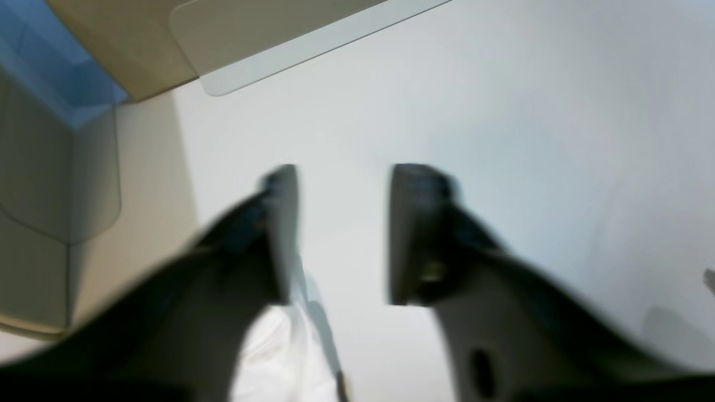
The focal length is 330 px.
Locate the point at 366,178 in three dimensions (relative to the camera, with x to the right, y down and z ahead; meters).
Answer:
(0.010, -0.025, 0.373)

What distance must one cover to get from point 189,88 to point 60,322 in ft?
1.146

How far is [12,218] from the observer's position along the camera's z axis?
304 millimetres

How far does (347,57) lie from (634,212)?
0.401 meters

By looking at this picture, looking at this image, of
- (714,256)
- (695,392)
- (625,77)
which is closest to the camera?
(695,392)

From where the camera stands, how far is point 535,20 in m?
0.470

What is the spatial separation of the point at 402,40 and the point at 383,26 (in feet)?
0.153

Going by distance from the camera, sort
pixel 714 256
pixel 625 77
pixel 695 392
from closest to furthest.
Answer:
1. pixel 695 392
2. pixel 714 256
3. pixel 625 77

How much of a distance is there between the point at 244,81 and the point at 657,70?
542 mm

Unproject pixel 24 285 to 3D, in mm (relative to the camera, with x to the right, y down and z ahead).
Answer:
(-303, 77, 292)

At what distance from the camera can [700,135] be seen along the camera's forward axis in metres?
0.340

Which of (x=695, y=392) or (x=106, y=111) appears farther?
(x=106, y=111)

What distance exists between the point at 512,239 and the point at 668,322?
0.431ft

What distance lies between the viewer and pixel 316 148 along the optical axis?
40.7 cm

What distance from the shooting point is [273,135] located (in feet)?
1.408

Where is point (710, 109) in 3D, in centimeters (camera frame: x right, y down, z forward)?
(38.9, -10.1, 35.4)

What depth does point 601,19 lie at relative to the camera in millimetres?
452

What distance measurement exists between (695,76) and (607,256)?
275 millimetres

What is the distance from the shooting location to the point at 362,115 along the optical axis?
1.392ft

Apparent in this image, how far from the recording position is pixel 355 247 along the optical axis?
334 mm

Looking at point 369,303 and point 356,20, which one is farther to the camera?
point 356,20

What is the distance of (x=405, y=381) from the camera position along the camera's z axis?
0.268m

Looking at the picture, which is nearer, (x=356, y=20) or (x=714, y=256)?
(x=714, y=256)
